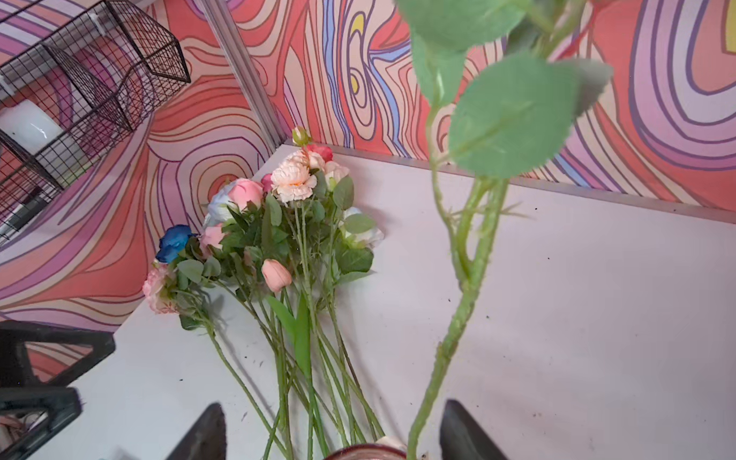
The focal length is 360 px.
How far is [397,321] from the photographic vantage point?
49.4 centimetres

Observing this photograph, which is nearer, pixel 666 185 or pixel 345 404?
pixel 345 404

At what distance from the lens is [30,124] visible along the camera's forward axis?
1.267 feet

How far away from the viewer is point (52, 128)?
0.394 meters

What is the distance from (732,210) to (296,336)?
1.862 ft

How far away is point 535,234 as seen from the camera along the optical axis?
529 millimetres

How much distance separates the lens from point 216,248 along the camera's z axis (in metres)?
0.595

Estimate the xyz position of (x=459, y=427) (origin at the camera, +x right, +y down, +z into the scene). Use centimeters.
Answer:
(2.0, 4.1, 8.5)

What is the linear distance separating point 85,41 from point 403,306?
1.976ft

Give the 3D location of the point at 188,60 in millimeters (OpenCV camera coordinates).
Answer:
(-356, -312, 660)

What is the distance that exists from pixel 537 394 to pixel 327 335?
25.5 cm

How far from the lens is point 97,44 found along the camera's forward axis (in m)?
0.508

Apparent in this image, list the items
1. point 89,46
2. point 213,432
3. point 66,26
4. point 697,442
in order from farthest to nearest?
point 89,46 > point 66,26 > point 697,442 > point 213,432

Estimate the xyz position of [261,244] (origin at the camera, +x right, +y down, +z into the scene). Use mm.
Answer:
(-167, 21, 542)

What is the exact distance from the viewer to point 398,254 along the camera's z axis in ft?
1.850

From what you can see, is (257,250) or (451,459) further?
(257,250)

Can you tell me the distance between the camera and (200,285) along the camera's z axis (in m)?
0.561

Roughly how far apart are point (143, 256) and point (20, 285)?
196 mm

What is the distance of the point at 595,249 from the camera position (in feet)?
1.626

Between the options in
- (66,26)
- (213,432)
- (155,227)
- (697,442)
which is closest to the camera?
(213,432)

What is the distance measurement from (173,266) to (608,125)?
66.6 centimetres

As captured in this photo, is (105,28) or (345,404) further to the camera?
(105,28)

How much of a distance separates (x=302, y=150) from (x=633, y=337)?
49.0 centimetres
